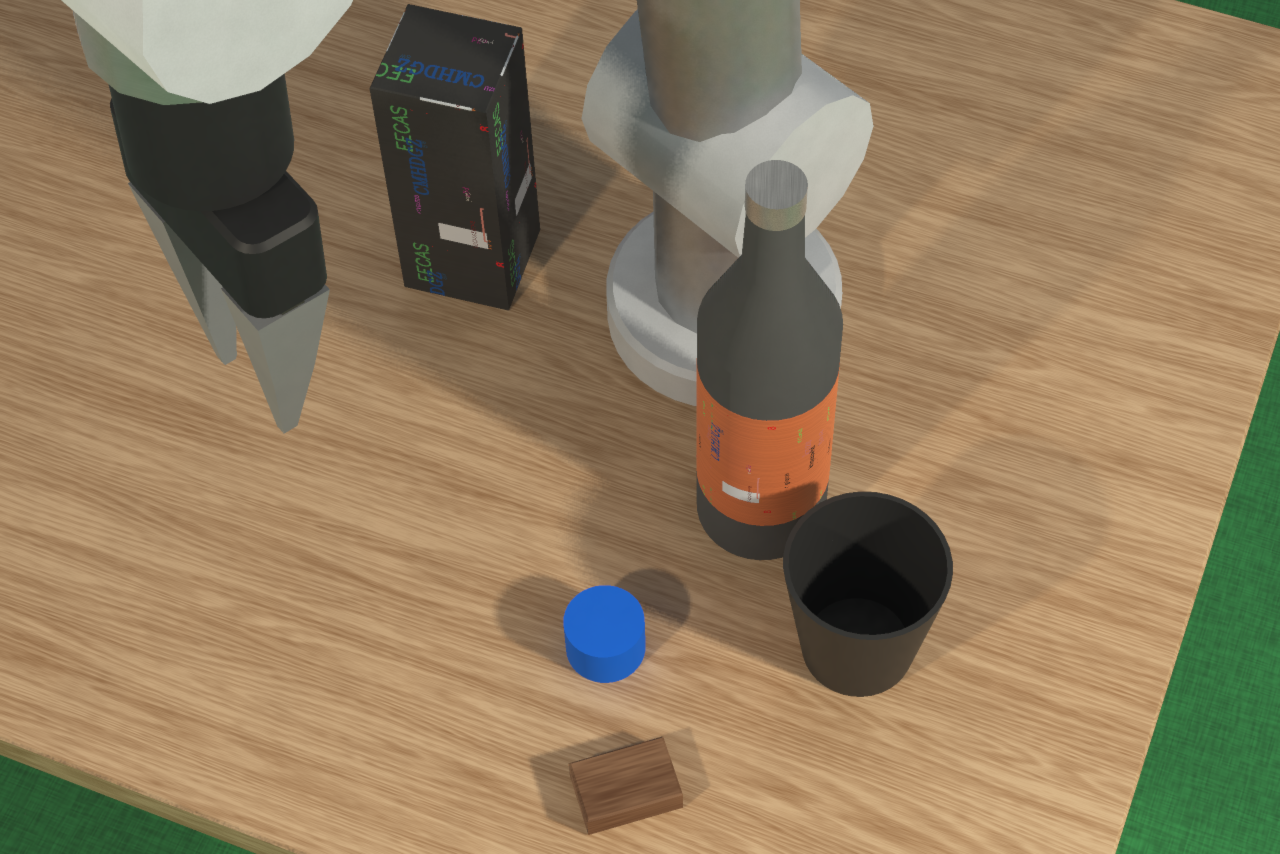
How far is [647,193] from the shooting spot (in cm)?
151.2

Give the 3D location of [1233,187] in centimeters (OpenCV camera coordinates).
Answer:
(37.7, -15.2, 150.6)

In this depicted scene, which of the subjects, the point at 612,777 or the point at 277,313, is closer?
the point at 277,313

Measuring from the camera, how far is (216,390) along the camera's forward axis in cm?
143.7

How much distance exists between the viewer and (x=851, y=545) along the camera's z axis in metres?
1.310

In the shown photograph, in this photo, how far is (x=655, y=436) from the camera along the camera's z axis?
4.638ft

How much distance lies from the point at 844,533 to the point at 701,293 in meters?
0.172

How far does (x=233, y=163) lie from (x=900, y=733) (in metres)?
0.549

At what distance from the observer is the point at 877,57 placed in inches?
61.78

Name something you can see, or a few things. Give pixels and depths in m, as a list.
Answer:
- block [626, 785]: 1.273 m
- box [458, 154]: 1.344 m

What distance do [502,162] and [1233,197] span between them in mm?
476

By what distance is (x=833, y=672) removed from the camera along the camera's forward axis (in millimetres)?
1292

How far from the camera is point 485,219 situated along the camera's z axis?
1389mm

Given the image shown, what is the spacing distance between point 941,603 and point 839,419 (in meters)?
0.204

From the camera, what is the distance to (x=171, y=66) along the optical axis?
0.837m

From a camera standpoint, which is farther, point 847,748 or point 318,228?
point 847,748

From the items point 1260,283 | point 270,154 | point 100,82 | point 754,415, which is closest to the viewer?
point 270,154

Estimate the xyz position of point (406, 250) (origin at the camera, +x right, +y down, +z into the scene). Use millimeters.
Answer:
(-142, -107, 1440)
